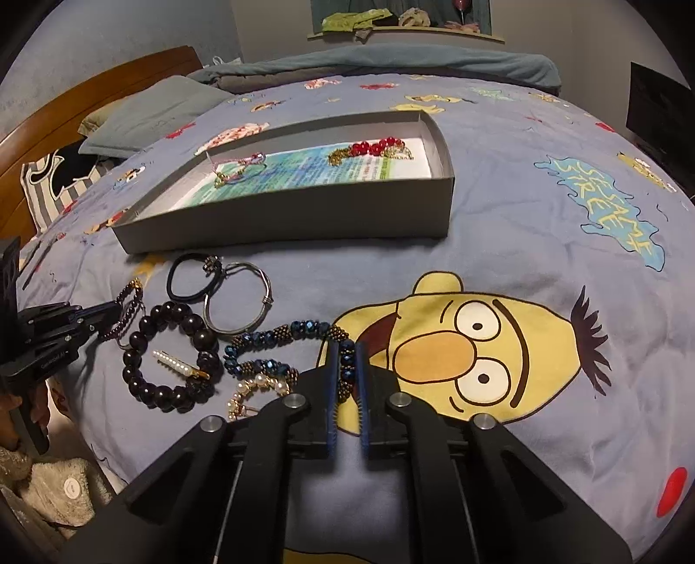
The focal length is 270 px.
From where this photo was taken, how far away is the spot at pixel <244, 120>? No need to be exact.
22in.
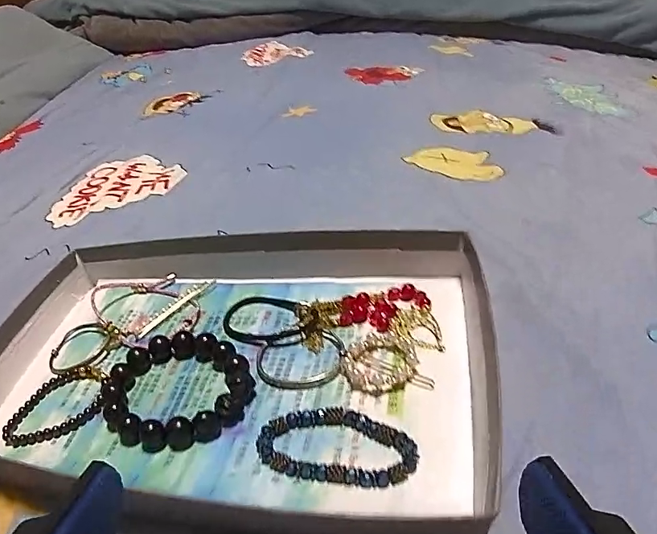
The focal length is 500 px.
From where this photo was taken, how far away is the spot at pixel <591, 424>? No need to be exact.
8in.
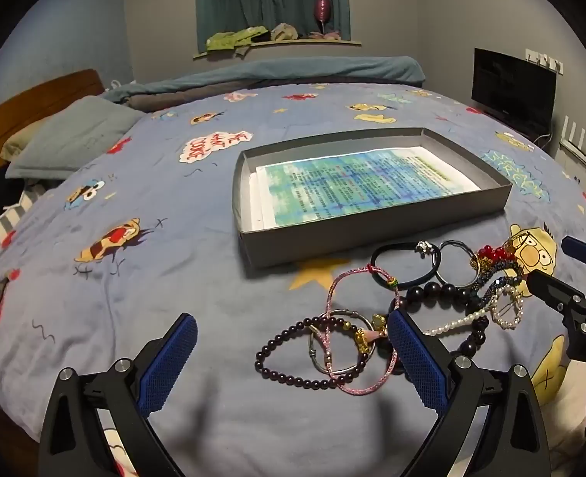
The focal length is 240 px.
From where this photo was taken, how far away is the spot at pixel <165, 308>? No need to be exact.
6in.
